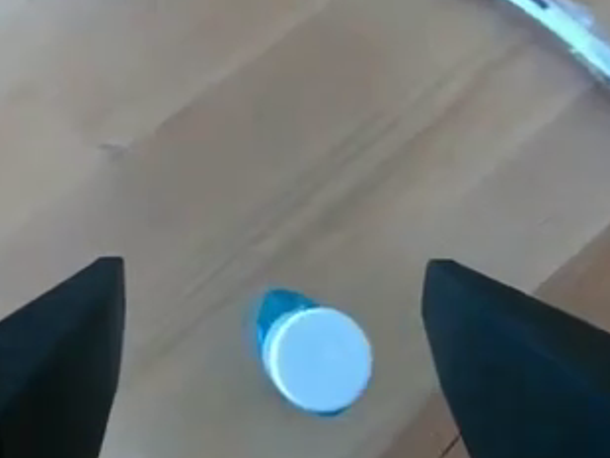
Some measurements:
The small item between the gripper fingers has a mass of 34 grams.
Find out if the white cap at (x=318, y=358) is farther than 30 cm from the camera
nope

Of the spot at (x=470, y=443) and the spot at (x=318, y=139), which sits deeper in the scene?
spot at (x=318, y=139)

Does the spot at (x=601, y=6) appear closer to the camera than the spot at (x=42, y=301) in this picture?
nope

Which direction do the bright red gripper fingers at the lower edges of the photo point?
The fingers are dark, not red; they point upward.

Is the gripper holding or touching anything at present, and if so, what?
The gripper does not appear to be holding or touching anything.

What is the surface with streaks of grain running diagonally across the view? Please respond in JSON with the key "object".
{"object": "wooden surface"}

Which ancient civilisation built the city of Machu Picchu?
The Inca civilisation

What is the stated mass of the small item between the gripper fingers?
34 grams

